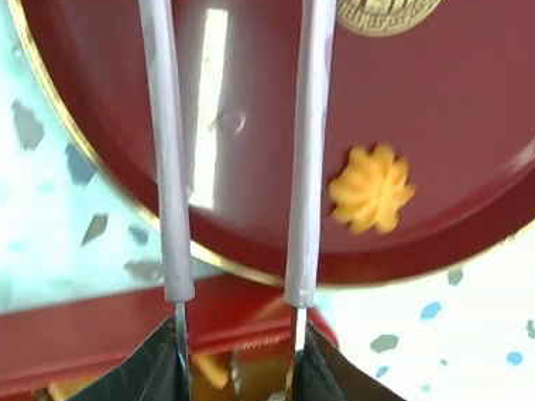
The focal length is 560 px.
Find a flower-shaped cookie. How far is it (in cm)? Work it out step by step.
Position in the image: (367, 195)
Opposite edges: (348, 226), (395, 155)
Span in the image = √((395 - 348)² + (226 - 155)²) = 85 px
Physical span ≈ 4.1 cm
Depth = focal length · physical span / span in the image = 560 · 4.1 / 85 = 27.0 cm
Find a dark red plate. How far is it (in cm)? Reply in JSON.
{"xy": [518, 30], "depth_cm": 26.0}
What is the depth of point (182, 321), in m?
0.133
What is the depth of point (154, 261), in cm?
27.0
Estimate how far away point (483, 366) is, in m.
0.353
